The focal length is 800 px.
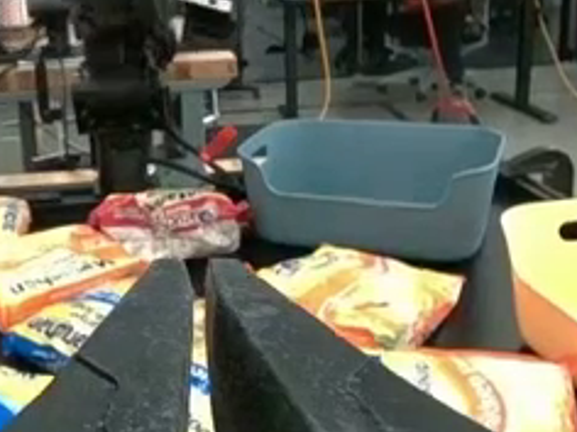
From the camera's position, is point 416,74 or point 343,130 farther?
point 416,74

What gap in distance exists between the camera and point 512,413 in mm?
370

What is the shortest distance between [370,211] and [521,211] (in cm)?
14.1

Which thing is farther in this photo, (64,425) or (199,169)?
(199,169)

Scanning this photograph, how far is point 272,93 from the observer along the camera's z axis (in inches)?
204.32

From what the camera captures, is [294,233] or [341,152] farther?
[341,152]

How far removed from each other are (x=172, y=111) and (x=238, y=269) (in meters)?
0.648

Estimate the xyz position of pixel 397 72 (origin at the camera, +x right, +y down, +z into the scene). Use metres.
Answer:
(0.620, -0.855, 4.862)

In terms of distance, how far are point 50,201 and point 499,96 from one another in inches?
168.59

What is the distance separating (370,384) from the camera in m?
0.074

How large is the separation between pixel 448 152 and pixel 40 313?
0.398 metres

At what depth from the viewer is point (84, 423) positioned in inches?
2.48

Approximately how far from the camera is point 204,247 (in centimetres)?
63.0

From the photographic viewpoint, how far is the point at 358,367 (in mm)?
78

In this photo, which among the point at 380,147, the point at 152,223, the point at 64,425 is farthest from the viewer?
the point at 380,147

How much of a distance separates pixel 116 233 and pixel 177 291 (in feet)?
1.772

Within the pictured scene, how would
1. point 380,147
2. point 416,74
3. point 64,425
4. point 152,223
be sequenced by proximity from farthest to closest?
1. point 416,74
2. point 380,147
3. point 152,223
4. point 64,425

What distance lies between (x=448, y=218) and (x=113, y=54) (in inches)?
11.94

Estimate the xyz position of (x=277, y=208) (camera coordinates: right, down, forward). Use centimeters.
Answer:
(-1.1, -0.7, 65.4)

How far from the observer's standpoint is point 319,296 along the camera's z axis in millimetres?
494

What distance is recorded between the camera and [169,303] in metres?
0.089

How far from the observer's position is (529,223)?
51.6 centimetres

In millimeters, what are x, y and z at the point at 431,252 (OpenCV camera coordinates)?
(104, 26, 635)
